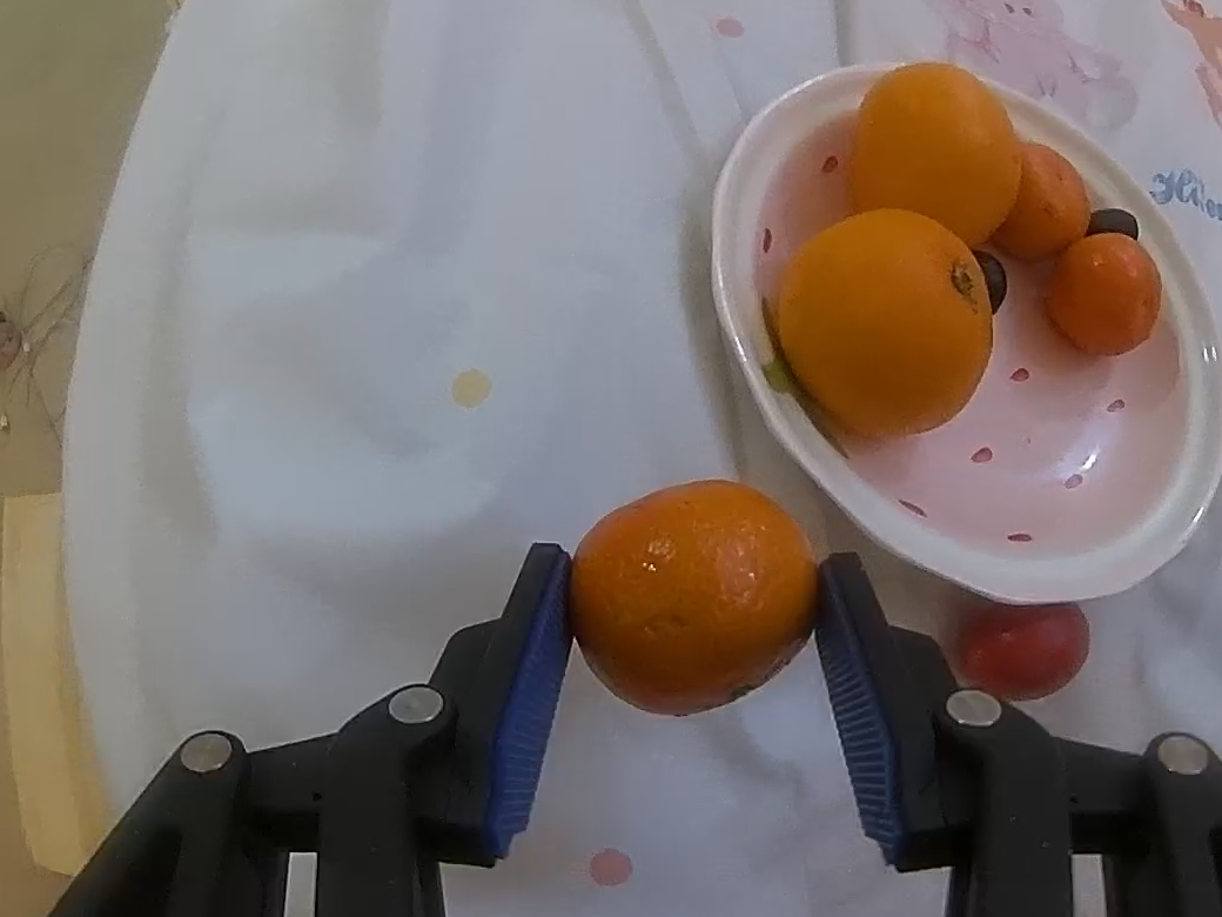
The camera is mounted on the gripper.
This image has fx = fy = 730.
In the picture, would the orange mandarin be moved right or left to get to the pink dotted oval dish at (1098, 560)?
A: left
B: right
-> B: right
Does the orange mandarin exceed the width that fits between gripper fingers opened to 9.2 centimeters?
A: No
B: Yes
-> A: No
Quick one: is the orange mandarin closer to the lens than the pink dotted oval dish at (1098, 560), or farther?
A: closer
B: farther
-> A: closer
